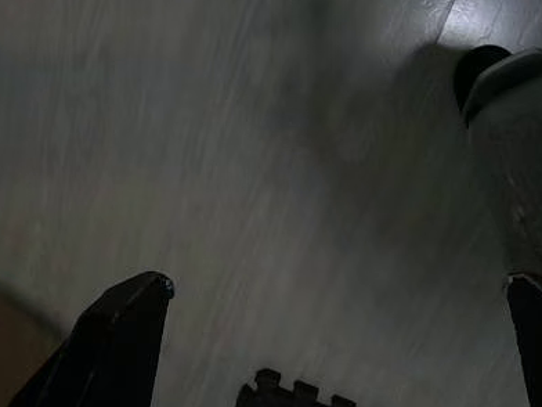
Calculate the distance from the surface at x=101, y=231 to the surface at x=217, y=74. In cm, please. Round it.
25 centimetres
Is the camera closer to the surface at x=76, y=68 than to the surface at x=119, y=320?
No
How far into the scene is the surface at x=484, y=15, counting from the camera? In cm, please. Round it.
54 centimetres
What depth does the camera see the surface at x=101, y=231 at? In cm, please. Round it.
70 centimetres
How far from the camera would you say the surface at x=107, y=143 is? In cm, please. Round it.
66 centimetres
